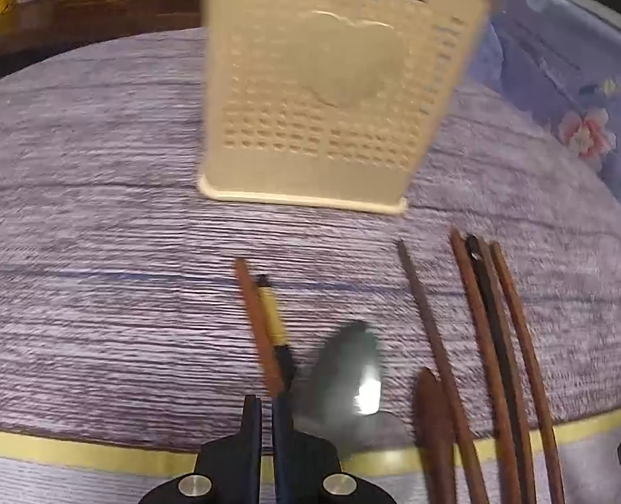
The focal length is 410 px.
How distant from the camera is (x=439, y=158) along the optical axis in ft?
1.096

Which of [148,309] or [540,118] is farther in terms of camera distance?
[540,118]

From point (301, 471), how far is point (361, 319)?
0.394ft

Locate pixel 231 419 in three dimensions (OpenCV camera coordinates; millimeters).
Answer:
(-30, 65, 149)

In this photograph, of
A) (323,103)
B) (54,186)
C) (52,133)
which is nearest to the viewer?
(323,103)

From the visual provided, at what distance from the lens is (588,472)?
156mm

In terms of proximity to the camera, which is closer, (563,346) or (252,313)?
(252,313)

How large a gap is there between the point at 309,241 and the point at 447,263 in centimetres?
8.6

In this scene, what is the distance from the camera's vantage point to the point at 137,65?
37.7 centimetres

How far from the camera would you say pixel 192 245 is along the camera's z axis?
20.9cm

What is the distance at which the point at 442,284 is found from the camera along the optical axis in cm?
22.7

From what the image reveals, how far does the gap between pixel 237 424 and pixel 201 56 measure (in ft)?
1.318

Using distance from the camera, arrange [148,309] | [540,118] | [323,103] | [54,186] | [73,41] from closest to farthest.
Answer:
[148,309]
[323,103]
[54,186]
[73,41]
[540,118]

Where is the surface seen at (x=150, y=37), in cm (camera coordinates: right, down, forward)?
(-19.5, -28.3, 45.2)

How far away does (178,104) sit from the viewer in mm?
321

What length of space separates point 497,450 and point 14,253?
0.265 meters

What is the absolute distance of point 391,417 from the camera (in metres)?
0.163

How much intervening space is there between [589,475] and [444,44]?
230 millimetres

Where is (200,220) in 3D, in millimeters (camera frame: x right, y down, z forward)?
(-60, -18, 223)

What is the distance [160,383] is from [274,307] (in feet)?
0.206

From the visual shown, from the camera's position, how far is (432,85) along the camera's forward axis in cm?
19.9

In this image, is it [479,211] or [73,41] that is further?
[73,41]

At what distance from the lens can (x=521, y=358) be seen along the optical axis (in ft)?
0.661
